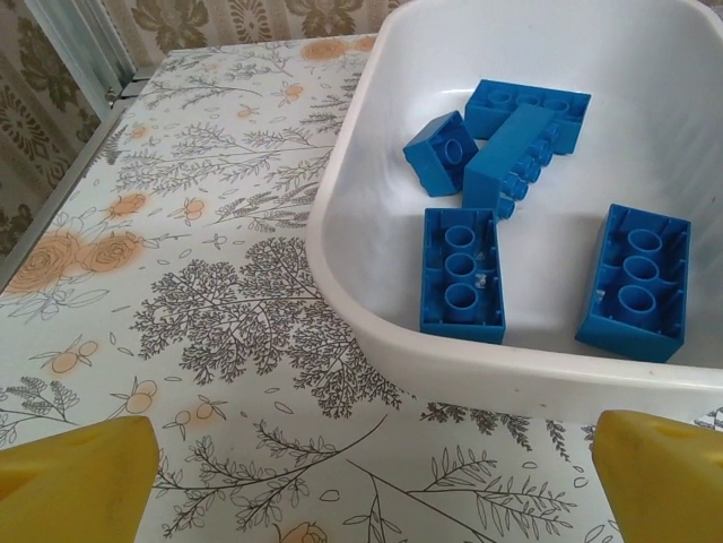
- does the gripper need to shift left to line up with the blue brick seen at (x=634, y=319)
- no
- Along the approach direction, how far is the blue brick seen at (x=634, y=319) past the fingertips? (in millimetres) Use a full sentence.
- Ignoring sideways offset, the blue brick seen at (x=634, y=319) is ahead of the fingertips along the approach axis by 69 millimetres.
